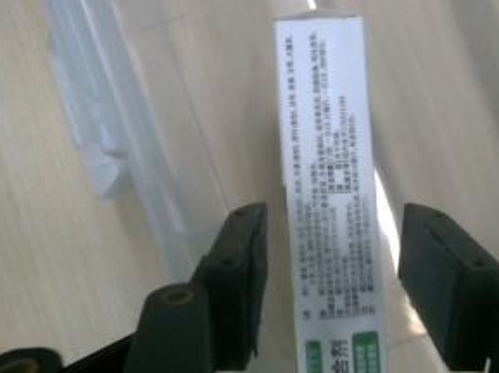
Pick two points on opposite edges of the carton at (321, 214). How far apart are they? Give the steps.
True size: about 2.6 cm
Edges: (289, 217), (377, 210)
Apparent size = sqrt((377 - 289)^2 + (217 - 210)^2) = 88 px
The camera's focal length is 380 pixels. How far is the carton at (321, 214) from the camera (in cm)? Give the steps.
Depth = focal length * true size / apparent size = 380 * 2.6 / 88 = 11.2 cm
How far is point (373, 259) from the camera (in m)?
0.112
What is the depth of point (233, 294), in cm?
7.3
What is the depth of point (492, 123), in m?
0.209
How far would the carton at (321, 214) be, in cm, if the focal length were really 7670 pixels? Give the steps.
Depth = focal length * true size / apparent size = 7670 * 2.6 / 88 = 226.6 cm
